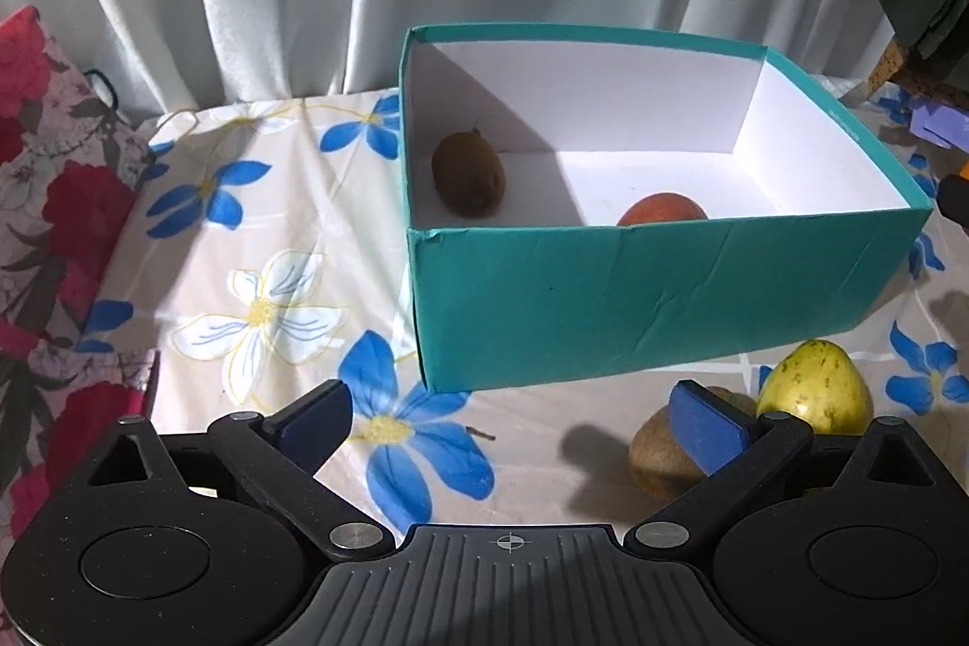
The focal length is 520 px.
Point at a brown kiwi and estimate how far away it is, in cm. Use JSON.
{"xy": [469, 175], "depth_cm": 33.4}
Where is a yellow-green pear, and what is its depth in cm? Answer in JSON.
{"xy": [814, 385], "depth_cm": 20.3}
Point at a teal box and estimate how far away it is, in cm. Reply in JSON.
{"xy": [646, 302], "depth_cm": 22.0}
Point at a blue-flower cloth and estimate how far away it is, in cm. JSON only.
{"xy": [265, 253], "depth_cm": 30.9}
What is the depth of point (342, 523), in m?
0.064
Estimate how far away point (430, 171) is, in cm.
37.1
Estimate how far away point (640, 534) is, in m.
0.063
